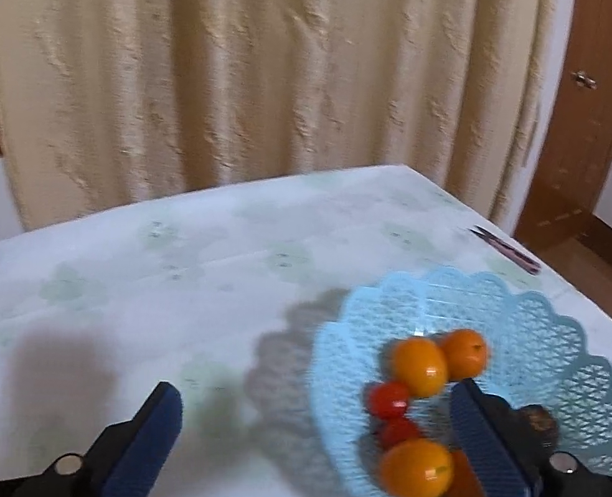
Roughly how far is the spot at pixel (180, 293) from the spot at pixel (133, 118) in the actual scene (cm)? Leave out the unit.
31.1

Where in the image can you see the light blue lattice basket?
(536, 330)

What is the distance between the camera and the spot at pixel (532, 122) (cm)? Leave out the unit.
85.4

